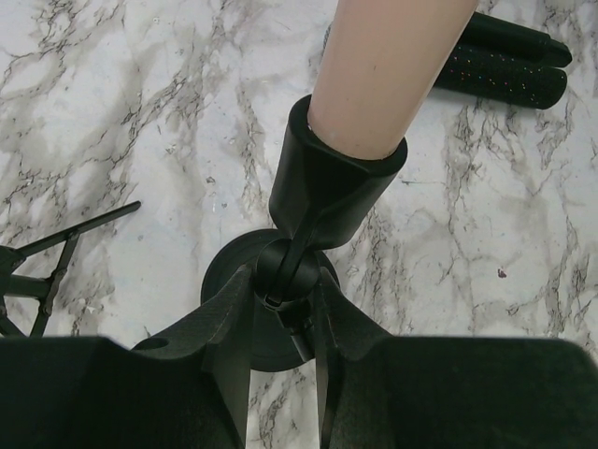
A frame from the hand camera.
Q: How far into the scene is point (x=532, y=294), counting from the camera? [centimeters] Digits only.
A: 33.5
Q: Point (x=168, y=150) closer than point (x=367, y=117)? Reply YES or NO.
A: NO
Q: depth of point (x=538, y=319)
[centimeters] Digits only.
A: 33.1
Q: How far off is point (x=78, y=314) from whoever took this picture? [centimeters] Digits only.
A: 28.1
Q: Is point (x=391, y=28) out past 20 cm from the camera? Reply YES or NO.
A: NO
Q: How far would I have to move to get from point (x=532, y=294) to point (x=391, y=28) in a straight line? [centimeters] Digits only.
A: 33.5
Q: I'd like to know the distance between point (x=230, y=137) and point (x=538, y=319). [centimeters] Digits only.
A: 32.6
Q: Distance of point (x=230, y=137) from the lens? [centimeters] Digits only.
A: 32.9
